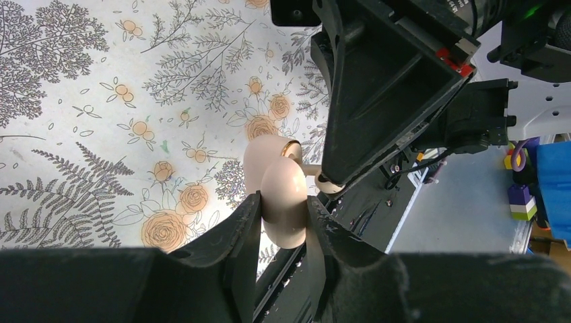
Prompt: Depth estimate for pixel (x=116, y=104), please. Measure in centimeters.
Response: Roughly 25.4cm.

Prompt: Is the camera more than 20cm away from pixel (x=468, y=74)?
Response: no

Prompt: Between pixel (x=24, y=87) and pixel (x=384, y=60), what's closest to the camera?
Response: That's pixel (x=384, y=60).

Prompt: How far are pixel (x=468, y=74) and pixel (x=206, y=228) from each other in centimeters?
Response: That's roughly 25.2cm.

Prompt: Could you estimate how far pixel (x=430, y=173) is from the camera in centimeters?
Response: Pixel (x=430, y=173) sits about 51.5cm away.

